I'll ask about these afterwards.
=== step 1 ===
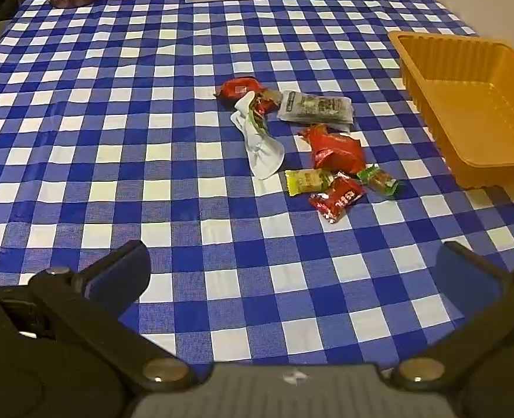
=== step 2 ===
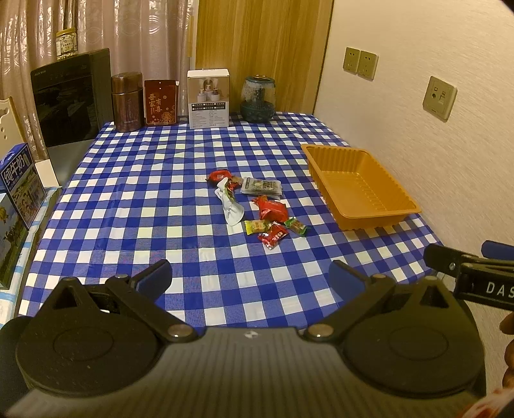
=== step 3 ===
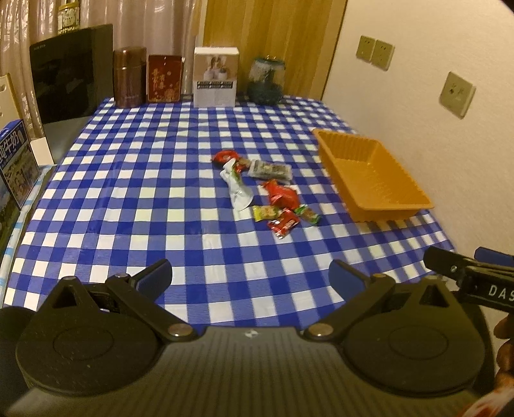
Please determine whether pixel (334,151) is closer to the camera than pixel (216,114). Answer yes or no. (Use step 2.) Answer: yes
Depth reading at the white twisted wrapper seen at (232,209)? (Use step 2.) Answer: The depth is 46.1 centimeters.
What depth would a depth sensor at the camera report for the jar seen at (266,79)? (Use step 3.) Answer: About 71.8 centimeters from the camera.
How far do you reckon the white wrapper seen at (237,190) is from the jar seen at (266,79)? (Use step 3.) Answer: About 48.5 centimeters, straight-line.
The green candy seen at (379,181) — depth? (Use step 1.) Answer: The camera is 42.7 centimeters from the green candy seen at (379,181).
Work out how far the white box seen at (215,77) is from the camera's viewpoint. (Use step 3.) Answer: I'd estimate 64.8 centimeters.
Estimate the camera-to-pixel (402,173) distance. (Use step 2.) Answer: Roughly 56.1 centimeters.
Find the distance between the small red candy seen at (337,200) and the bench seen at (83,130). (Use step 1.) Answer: About 29.7 centimeters.
